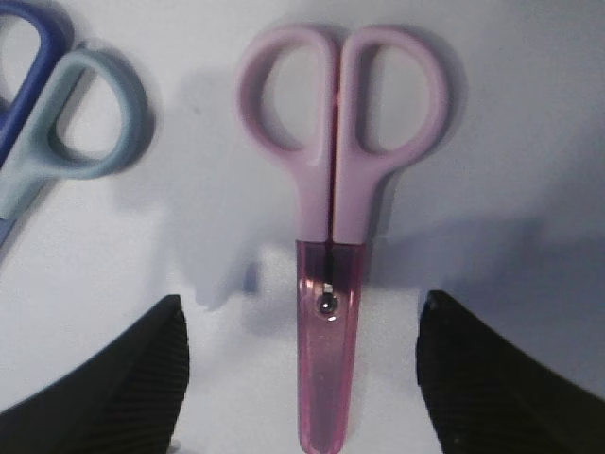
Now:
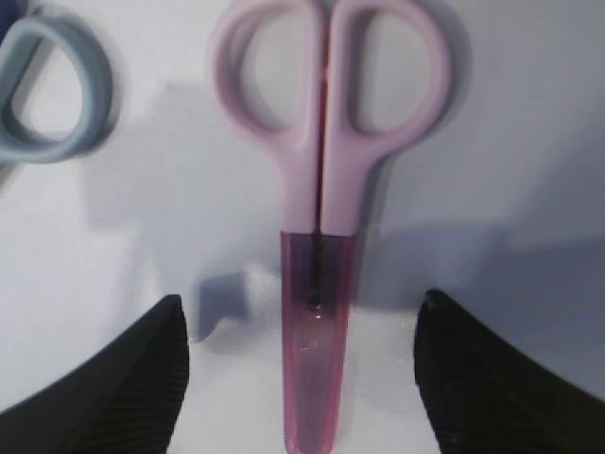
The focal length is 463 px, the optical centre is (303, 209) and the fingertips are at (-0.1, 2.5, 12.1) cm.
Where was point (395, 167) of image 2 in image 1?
[400, 181]
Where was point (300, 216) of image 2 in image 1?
[314, 226]
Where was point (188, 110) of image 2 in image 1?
[214, 132]
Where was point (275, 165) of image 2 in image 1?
[292, 181]
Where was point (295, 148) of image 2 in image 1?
[310, 165]
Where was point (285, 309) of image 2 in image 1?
[299, 311]
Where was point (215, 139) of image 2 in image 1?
[237, 158]
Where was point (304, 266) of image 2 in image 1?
[318, 271]
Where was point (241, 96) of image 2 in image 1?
[262, 120]
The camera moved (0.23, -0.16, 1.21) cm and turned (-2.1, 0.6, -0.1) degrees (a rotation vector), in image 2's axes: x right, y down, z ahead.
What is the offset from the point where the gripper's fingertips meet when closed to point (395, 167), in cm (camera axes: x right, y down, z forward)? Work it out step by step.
Match in image 1: (400, 181)
Lens distortion: small
Corrected for the turn = (400, 181) rotated by (2.1, -0.6, 0.1) degrees = (395, 164)
Shift in y = 164 - 167 = -3 px, too small to triangulate
Estimated depth ≈ 10.9 cm
Right of the camera = (x - centre x) × depth / focal length = (395 - 303) × 10.9 / 463 = 2.2 cm
Down from the camera = (y - centre y) × depth / focal length = (167 - 209) × 10.9 / 463 = -1.0 cm
From the fingertips = (right, down, depth) - fingertips = (2.2, -1.0, 10.9) - (-0.1, 2.5, 12.1) = (2.3, -3.5, -1.2) cm
Between the fingers? no
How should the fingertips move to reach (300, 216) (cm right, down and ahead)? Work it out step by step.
Match in image 1: (314, 226)
Lens distortion: small
Corrected for the turn = (314, 226) rotated by (2.1, -0.6, 0.1) degrees = (309, 209)
Shift in x = 309 - 300 = 9 px, too small to triangulate
Estimated depth ≈ 11.2 cm
Right of the camera = (x - centre x) × depth / focal length = (300 - 303) × 11.2 / 463 = -0.1 cm
Down from the camera = (y - centre y) × depth / focal length = (216 - 209) × 11.2 / 463 = 0.2 cm
From the fingertips = (right, down, depth) - fingertips = (-0.1, 0.2, 11.2) - (-0.1, 2.5, 12.1) = (0.0, -2.3, -0.9) cm
Between the fingers? no
